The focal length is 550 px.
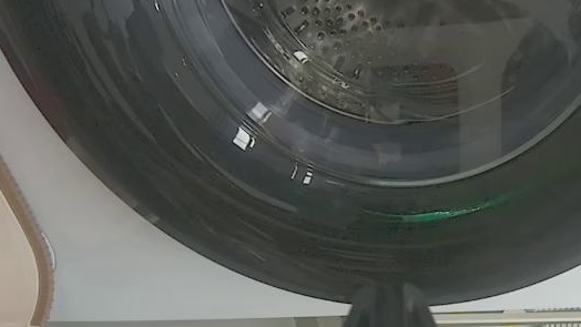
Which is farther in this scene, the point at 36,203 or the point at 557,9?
the point at 36,203

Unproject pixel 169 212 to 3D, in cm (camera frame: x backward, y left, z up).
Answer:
(-41.4, 8.6, -3.7)

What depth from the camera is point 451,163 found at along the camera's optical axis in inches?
15.36

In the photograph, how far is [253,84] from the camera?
16.82 inches

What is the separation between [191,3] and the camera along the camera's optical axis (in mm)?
409

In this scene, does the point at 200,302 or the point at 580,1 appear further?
the point at 200,302

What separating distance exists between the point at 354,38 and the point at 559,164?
171mm

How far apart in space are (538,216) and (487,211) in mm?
36

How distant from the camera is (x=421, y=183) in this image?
1.290 feet

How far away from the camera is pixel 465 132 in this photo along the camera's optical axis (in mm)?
384

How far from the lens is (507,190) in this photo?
0.367 meters

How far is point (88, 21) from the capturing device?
369 mm

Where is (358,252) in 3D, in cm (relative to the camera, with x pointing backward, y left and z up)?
(-41.0, -5.3, -6.9)

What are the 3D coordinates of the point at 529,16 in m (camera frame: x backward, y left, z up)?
(-0.343, -0.156, 0.098)

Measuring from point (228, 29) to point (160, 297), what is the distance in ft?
0.844

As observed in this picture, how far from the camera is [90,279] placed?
0.524m

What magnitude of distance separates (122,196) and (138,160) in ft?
0.108

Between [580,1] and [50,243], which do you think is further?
[50,243]

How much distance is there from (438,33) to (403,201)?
0.123 meters

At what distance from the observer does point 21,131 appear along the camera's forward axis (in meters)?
0.453

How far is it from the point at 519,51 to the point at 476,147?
0.239 ft
